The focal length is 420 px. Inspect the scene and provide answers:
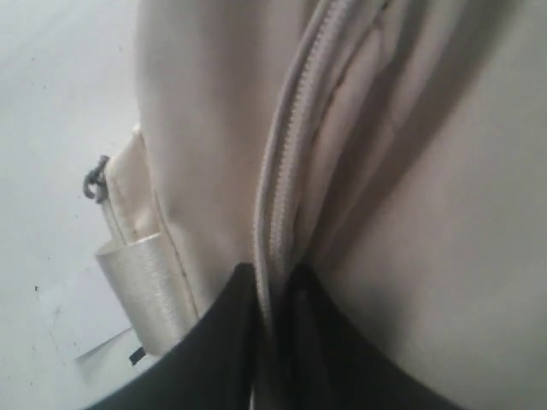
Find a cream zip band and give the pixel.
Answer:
(285, 171)

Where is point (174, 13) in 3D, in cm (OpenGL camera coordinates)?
(-2.7, 4.8, -11.7)

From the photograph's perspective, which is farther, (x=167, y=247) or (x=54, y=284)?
(x=54, y=284)

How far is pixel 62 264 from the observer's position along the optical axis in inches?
11.14

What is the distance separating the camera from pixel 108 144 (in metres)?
0.27

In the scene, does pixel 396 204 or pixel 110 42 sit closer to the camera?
pixel 396 204

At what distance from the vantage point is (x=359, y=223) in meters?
0.13

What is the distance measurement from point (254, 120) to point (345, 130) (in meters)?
0.03

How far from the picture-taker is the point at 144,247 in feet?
0.44

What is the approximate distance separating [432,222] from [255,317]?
6.1cm

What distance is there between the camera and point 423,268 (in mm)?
128

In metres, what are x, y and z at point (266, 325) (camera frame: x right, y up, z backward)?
(-0.001, -0.032, -0.098)

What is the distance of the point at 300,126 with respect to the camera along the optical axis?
9.7cm

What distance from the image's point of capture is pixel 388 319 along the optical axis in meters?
0.13

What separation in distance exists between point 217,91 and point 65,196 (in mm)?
208

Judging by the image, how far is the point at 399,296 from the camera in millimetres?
129
